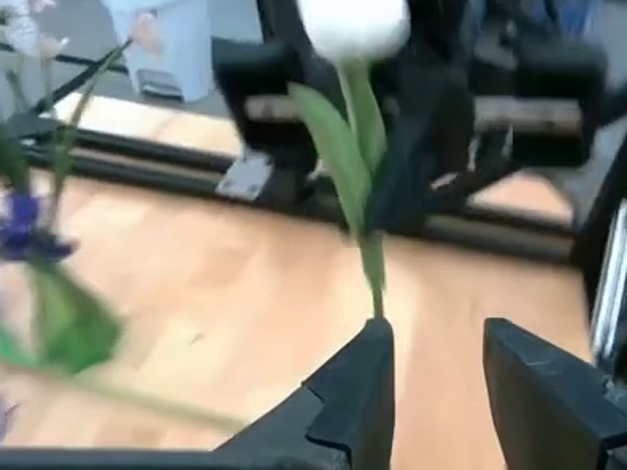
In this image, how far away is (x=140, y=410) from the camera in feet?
1.48

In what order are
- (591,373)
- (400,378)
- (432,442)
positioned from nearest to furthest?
(591,373) → (432,442) → (400,378)

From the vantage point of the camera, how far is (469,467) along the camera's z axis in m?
0.41

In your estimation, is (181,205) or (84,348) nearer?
(84,348)

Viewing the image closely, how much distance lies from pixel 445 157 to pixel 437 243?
0.39 m

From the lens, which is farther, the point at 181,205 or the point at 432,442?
the point at 181,205

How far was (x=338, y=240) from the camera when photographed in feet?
2.02

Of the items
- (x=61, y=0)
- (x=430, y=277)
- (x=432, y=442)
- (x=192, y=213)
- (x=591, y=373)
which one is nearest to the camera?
(x=591, y=373)

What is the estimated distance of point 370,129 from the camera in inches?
8.60

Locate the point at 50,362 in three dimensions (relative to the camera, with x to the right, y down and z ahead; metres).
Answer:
(-0.230, 0.114, 0.486)

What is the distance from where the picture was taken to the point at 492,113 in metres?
0.24

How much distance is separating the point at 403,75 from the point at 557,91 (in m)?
0.07

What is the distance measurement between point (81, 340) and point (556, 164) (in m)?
0.41

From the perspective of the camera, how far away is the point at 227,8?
3302 mm

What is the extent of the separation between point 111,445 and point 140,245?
0.768 ft

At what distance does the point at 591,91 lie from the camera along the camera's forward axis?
212 millimetres

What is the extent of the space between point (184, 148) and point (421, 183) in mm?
533

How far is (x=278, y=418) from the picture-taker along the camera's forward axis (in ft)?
0.21

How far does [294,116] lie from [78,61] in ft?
9.66

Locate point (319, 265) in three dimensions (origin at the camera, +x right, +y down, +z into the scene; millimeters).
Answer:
(9, 35, 583)

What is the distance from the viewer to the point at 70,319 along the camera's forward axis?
45.3cm

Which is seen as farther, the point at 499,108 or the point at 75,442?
the point at 75,442

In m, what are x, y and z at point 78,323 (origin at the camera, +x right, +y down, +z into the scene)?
(-0.193, 0.074, 0.456)
